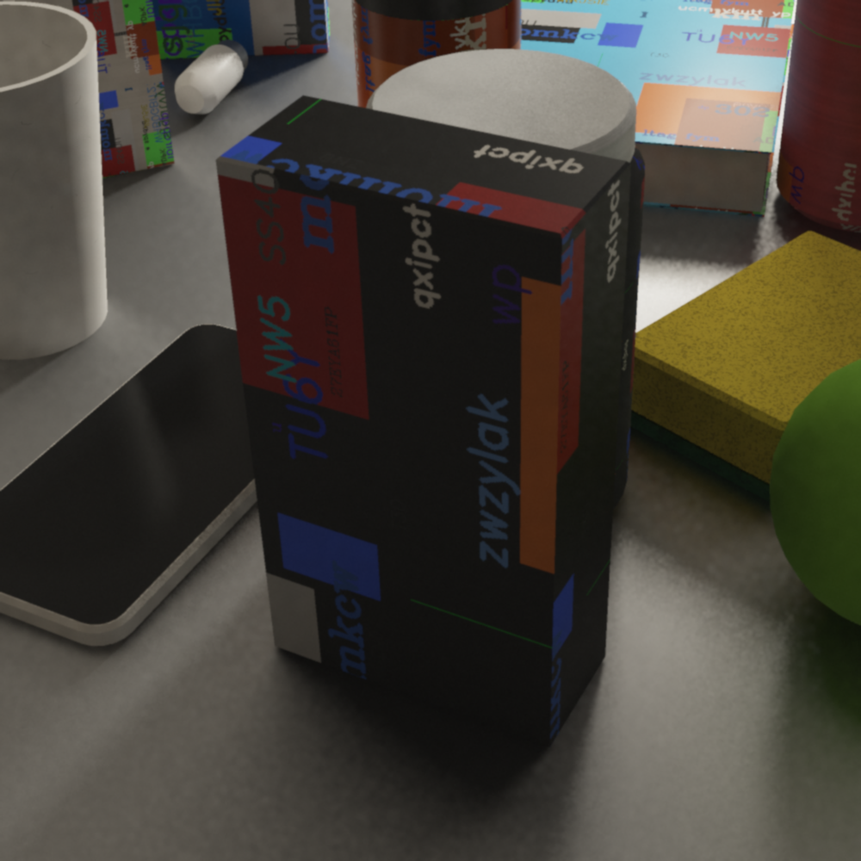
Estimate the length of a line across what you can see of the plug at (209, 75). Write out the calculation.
Real span ≈ 2.1 cm
Endpoints: (195, 61), (228, 93)
Apparent span = sqrt((228 - 195)^2 + (93 - 61)^2) = 46 px
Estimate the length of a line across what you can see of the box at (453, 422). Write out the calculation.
Real span ≈ 9.4 cm
Endpoints: (246, 411), (617, 431)
Apparent span = sqrt((617 - 246)^2 + (431 - 411)^2) = 372 px
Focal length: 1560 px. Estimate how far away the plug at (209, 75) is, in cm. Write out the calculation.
Distance = focal length * real span / apparent span = 1560 * 2.1 / 46 = 71.2 cm
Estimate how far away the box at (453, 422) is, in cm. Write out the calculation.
Distance = focal length * real span / apparent span = 1560 * 9.4 / 372 = 39.4 cm
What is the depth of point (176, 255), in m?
0.637
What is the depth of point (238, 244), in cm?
37.1
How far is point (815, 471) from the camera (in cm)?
41.8
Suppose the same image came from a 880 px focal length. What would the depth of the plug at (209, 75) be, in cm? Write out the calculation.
Distance = focal length * real span / apparent span = 880 * 2.1 / 46 = 40.2 cm
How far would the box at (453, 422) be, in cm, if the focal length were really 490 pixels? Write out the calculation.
Distance = focal length * real span / apparent span = 490 * 9.4 / 372 = 12.4 cm
